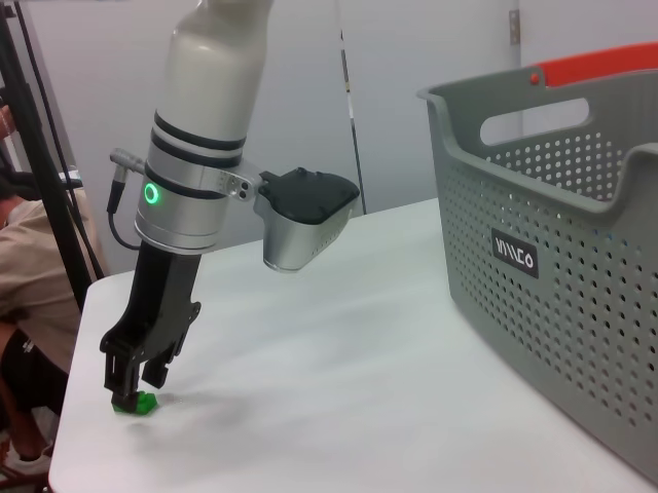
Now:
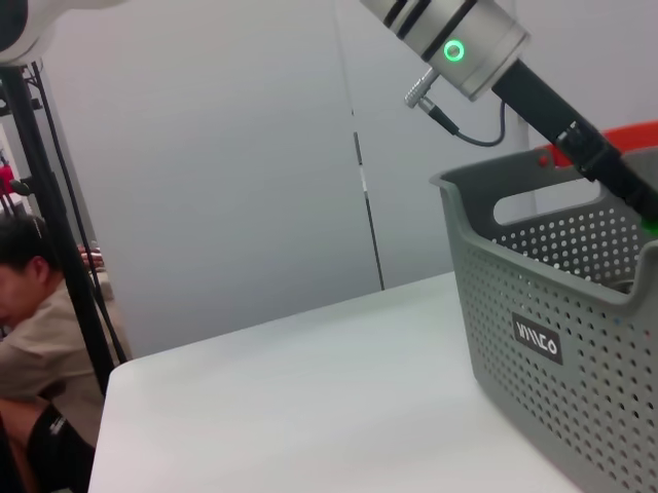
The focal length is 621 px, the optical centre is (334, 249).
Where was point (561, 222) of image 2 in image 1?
[548, 145]
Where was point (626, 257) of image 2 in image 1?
[609, 183]
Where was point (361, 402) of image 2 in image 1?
[338, 318]
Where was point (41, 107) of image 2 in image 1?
[14, 14]
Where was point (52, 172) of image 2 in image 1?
[27, 83]
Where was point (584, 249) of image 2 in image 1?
[568, 173]
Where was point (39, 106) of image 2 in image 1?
[12, 14]
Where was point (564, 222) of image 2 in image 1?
[551, 145]
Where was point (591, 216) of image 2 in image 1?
[578, 139]
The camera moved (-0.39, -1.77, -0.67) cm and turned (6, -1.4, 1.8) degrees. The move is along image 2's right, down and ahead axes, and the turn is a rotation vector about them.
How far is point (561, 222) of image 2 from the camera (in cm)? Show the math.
Match in image 1: (548, 145)
Lens distortion: small
With the camera's turn undone = (548, 145) rotated by (-6, 1.4, -1.8) degrees = (560, 203)
Parallax in y = 203 - 222 = -19 px
Pixels from centre = 203 - 249 = -46 px
Depth = (focal length × move down - pixels from centre × move ahead) / parallax = (621 × (-1.77) - (-46) × (-0.67)) / (-19) = (-1099.17 - 30.82) / (-19) = -1129.99 / (-19) = 59.5 cm
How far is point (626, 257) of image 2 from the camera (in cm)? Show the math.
Match in image 1: (609, 183)
Lens distortion: small
With the camera's turn undone = (609, 183) rotated by (-6, 1.4, -1.8) degrees = (624, 239)
Parallax in y = 239 - 257 = -18 px
Pixels from centre = 239 - 249 = -10 px
Depth = (focal length × move down - pixels from centre × move ahead) / parallax = (621 × (-1.77) - (-10) × (-0.67)) / (-18) = (-1099.17 - 6.7) / (-18) = -1105.87 / (-18) = 61.4 cm
